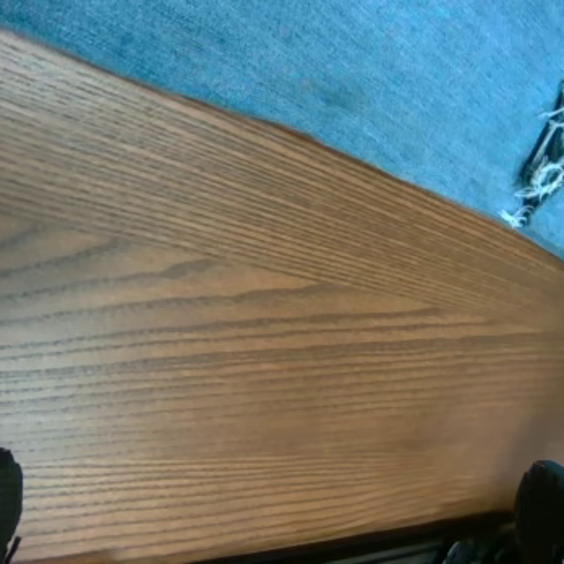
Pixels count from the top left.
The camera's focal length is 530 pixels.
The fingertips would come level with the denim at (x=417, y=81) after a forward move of 224 millimetres.
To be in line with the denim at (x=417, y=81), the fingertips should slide 76 millimetres right.
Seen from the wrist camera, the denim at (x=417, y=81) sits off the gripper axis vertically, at 51 millimetres up.
